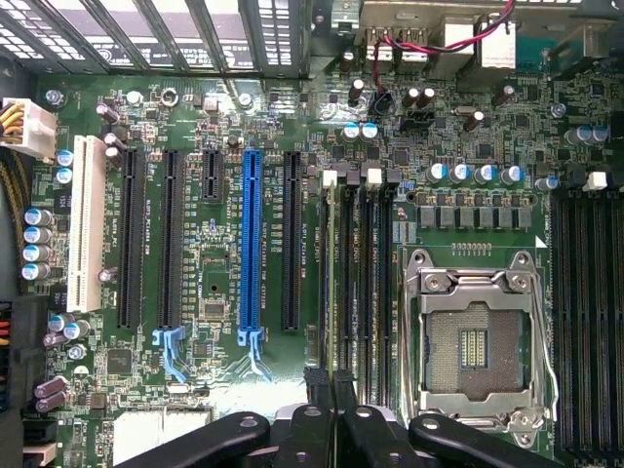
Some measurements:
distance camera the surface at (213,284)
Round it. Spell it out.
Twenty centimetres.
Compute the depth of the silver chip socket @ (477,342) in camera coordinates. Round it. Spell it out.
Twenty centimetres.
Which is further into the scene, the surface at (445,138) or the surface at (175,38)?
The surface at (445,138).
